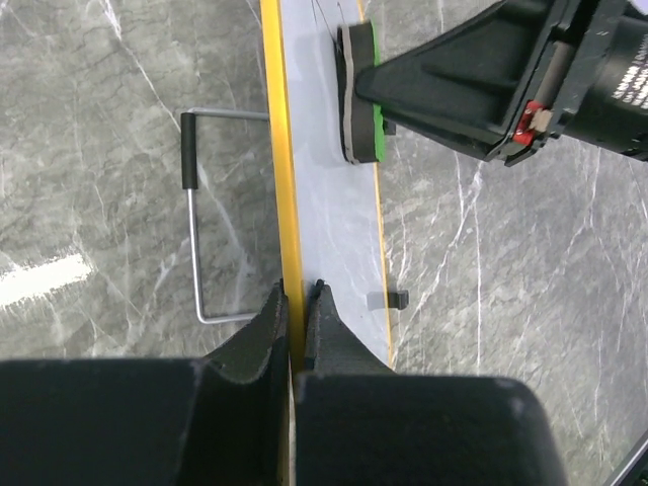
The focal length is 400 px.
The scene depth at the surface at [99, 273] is 25.1 cm.
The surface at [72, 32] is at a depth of 24.8 cm.
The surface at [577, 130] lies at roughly 19.7 cm from the camera.
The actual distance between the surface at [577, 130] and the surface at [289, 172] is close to 15.5 cm.
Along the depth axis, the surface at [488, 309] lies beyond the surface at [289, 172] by 27.9 cm.
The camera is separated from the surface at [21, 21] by 23.6 cm.
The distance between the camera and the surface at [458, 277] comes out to 39.7 cm.
